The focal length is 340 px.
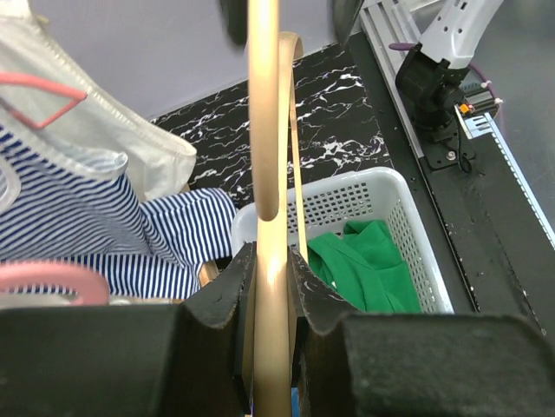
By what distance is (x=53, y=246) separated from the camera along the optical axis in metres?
0.446

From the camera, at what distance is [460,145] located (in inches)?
19.81

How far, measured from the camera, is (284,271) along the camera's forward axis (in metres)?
0.121

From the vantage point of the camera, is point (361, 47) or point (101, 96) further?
point (361, 47)

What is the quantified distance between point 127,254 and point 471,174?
569mm

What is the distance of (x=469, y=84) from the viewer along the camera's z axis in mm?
582

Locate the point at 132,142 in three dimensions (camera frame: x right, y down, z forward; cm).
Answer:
(-22.5, -10.5, 51.6)

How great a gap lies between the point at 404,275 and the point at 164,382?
18.19 inches

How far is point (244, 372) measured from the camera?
0.084 m

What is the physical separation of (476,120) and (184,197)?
515 millimetres

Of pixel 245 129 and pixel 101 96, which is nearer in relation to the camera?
pixel 101 96

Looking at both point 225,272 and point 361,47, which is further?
point 361,47

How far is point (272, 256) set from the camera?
122 millimetres

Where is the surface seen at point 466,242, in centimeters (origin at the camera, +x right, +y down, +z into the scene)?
(27.9, 4.6, 50.0)

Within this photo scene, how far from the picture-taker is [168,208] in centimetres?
58.3

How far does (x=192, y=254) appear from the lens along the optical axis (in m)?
0.584

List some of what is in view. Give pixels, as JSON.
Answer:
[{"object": "hanger", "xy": [263, 129]}]

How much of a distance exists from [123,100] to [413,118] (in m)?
0.663
